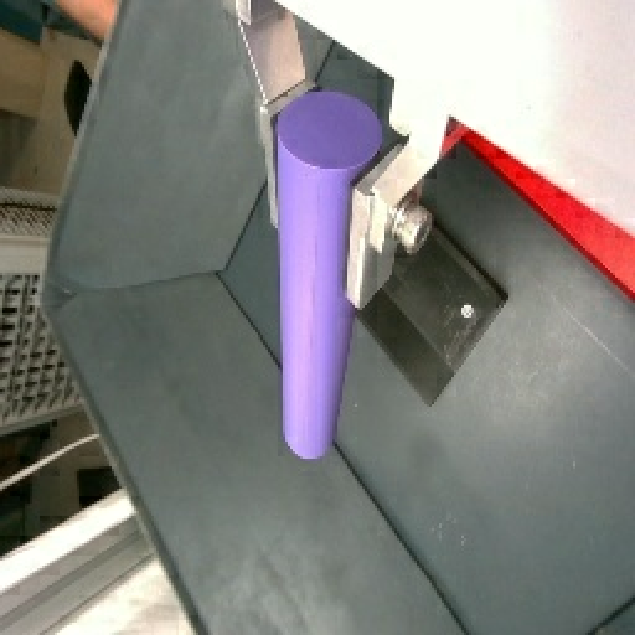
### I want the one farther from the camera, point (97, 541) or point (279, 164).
Point (97, 541).

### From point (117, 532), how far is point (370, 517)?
Roughly 30.1 cm.

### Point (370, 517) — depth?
Roughly 43.9 cm.

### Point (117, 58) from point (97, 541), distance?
Roughly 41.4 cm.

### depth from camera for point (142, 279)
Roughly 54.2 cm.

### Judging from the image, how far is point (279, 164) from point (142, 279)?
Roughly 47.9 cm.

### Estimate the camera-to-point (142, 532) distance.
Roughly 43.6 cm.

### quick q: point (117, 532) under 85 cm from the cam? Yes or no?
Yes.

